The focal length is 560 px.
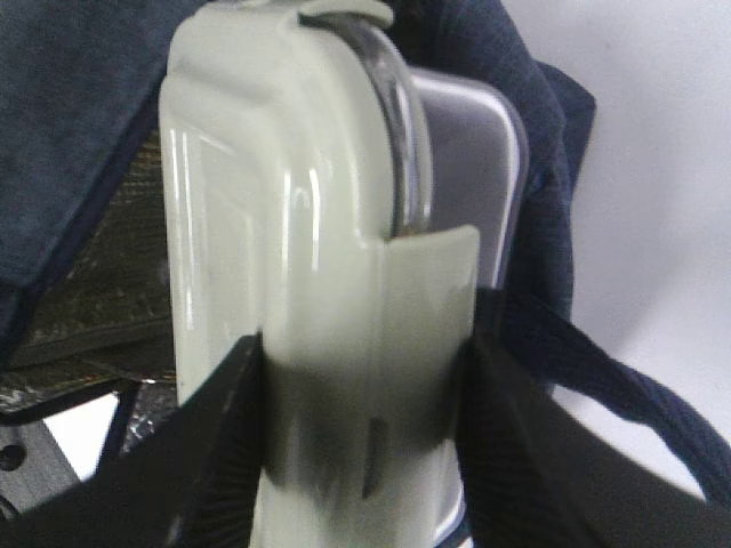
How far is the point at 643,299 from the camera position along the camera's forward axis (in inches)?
9.17

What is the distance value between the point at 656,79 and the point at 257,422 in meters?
0.226

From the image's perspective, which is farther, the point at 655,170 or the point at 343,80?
the point at 655,170

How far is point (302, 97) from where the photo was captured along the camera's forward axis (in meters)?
0.095

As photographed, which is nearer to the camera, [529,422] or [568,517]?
[568,517]

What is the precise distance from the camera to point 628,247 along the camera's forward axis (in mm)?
240

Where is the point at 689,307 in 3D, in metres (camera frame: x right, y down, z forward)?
(0.127, 0.022, 0.224)

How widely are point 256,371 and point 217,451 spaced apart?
0.026 metres

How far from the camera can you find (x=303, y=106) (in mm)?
94

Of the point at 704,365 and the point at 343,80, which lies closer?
the point at 343,80

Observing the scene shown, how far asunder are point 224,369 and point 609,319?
18.9cm

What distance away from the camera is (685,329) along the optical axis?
0.733 feet

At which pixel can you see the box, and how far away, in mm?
(284, 228), 95 mm

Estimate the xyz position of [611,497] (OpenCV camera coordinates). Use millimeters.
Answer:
(28, 28, 65)

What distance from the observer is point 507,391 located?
9.1cm

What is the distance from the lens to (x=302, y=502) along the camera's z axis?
0.109 meters

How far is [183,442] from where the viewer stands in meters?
0.077
